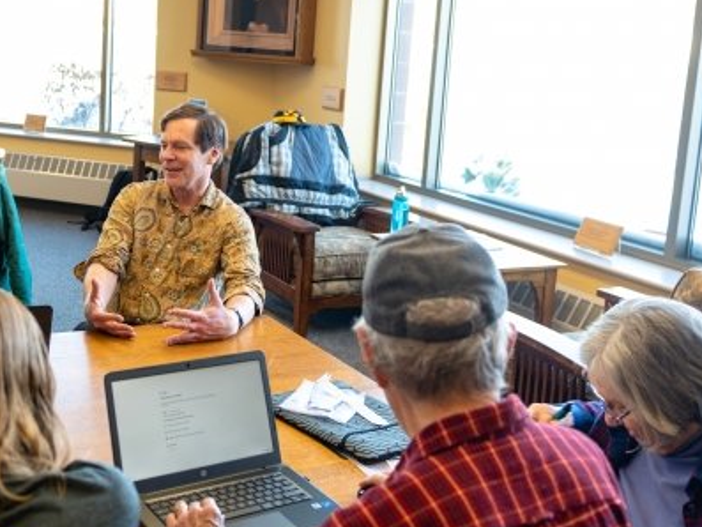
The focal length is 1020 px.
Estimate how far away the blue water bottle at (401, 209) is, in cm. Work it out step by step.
Edge pixels: (399, 186), (399, 230)
Actual size ≈ 19.6 cm
Apparent size = 230 - 186 = 44 px
Depth = focal length · actual size / apparent size = 1020 · 19.6 / 44 = 454.4 cm
